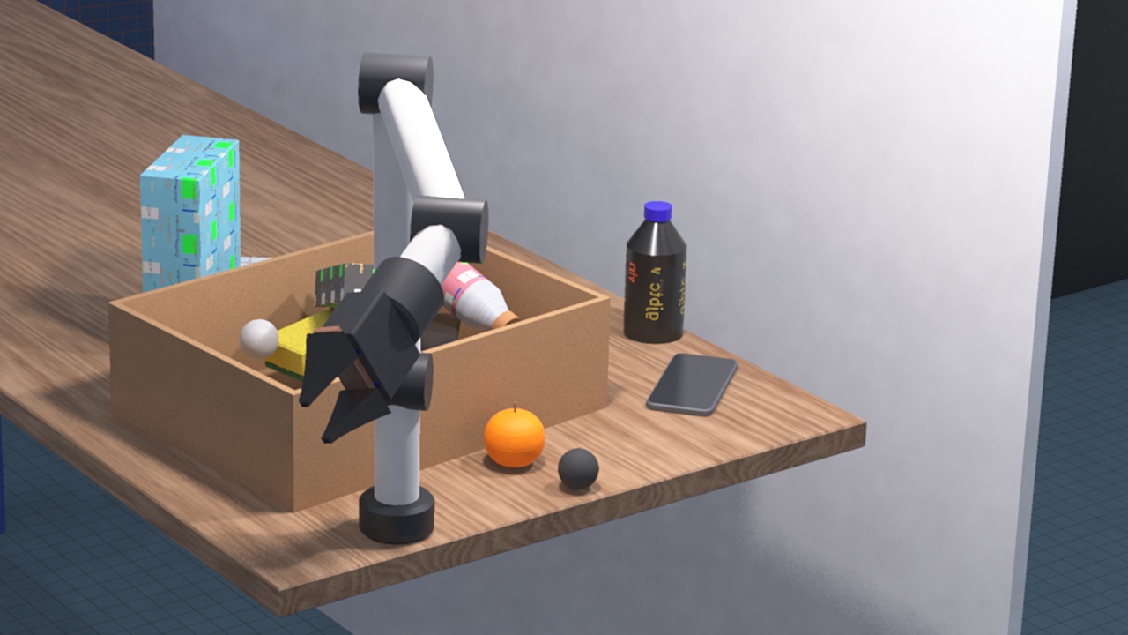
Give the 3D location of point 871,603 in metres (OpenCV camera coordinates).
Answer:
(0.353, 0.327, 3.554)

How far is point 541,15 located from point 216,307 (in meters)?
0.854

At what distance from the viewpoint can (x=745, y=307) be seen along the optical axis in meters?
3.637

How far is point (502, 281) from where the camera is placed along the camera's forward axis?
3.228 metres

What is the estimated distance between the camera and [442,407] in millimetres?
3001

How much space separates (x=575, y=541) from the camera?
13.226 ft

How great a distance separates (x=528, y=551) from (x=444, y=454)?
3.684 ft

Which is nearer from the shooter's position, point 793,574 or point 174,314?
point 174,314

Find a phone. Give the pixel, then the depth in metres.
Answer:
[692,384], 3.201 metres

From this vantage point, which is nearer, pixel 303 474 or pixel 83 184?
pixel 303 474

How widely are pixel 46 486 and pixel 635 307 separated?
1949 millimetres

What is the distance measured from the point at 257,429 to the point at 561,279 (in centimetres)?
40.0

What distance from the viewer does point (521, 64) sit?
154.11 inches

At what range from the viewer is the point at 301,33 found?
4.340 meters

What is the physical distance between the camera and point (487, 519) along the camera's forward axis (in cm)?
290.6

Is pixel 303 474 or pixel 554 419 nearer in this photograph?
pixel 303 474

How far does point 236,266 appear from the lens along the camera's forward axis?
332.6 centimetres

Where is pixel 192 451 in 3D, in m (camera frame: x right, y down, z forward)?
(-0.361, 0.131, 3.017)
